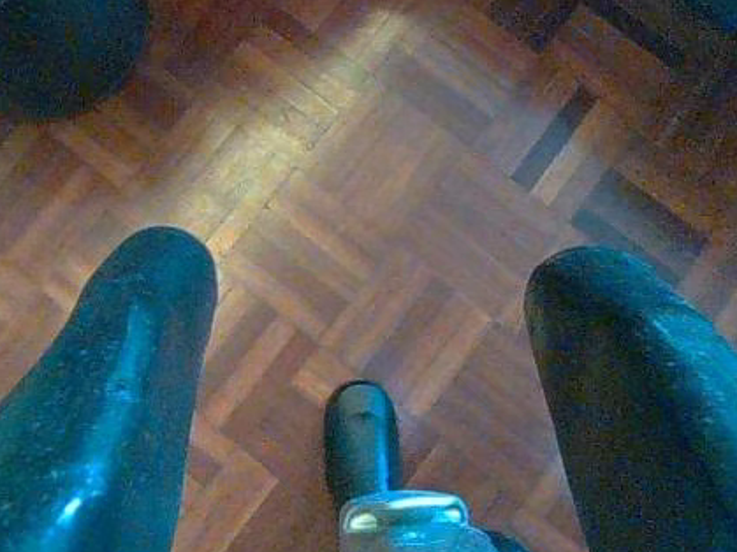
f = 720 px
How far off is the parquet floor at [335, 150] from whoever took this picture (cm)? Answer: 70.4
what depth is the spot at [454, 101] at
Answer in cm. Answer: 72.0
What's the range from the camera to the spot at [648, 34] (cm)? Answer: 74.6
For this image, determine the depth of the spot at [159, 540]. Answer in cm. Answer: 7.1
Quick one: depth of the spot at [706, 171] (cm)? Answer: 73.6
